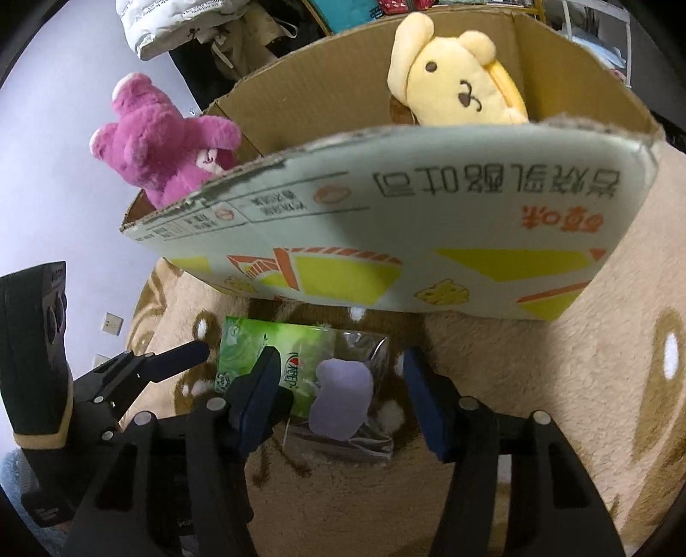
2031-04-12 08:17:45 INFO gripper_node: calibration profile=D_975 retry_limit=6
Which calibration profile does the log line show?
D_975
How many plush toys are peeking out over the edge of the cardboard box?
Two
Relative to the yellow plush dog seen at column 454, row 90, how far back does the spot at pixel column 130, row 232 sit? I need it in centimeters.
2.2 centimetres.
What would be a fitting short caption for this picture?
Plush toys in a cardboard box
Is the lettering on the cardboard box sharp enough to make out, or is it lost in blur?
The large lettering on the box is clear enough to make out, though it appears upside down.
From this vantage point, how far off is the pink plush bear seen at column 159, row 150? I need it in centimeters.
10.1 centimetres.
